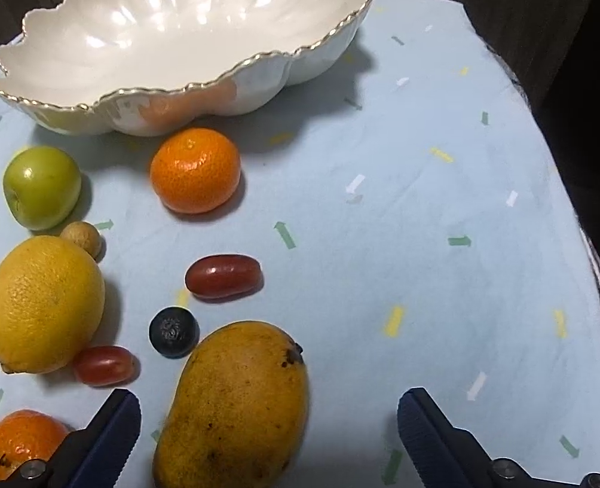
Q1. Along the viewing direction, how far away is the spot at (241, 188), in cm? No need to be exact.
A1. approximately 19 cm

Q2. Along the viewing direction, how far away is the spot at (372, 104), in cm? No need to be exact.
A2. approximately 23 cm

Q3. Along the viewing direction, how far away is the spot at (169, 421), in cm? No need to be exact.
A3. approximately 11 cm

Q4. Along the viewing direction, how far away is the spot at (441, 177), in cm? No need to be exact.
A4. approximately 20 cm

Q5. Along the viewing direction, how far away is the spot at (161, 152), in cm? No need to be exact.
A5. approximately 17 cm

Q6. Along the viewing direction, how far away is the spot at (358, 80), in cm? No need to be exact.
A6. approximately 24 cm

